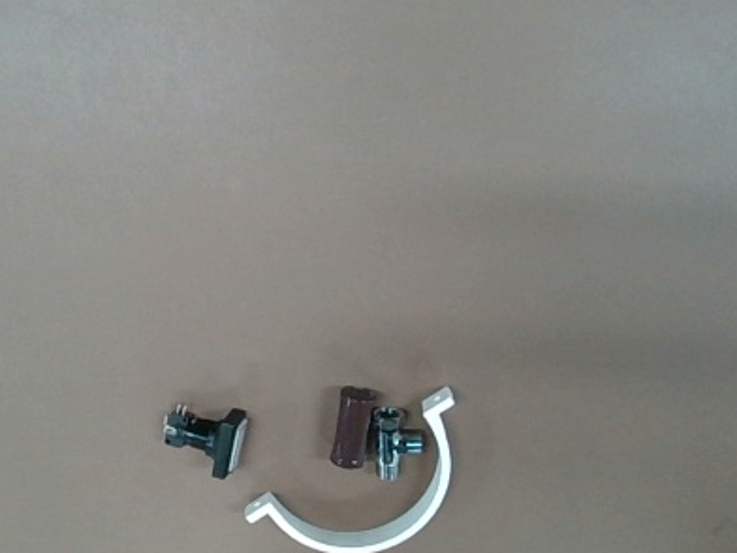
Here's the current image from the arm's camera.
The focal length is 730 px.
[request] I want to know how far the point at (x=166, y=283) is from the camera.
Options: 0.56 metres | 1.00 metres
[reply] 0.56 metres
[request] Distance of the point at (x=623, y=330) from the lens?
Options: 0.31 metres | 0.59 metres | 0.09 metres | 0.16 metres
[reply] 0.59 metres
[request] Can you tell how far the point at (x=685, y=215) is from the camera?
Options: 1.06 metres | 0.58 metres
[reply] 0.58 metres
[request] How far from the camera would you say the point at (x=337, y=394) is?
Options: 0.59 metres | 0.35 metres
[reply] 0.59 metres
[request] Check: the point at (x=670, y=380) nearer than 1 metre to camera?
Options: Yes | No
[reply] Yes
[request] Looking at this photo, what's the depth of the point at (x=454, y=429)?
Options: 1.11 metres | 0.60 metres
[reply] 0.60 metres
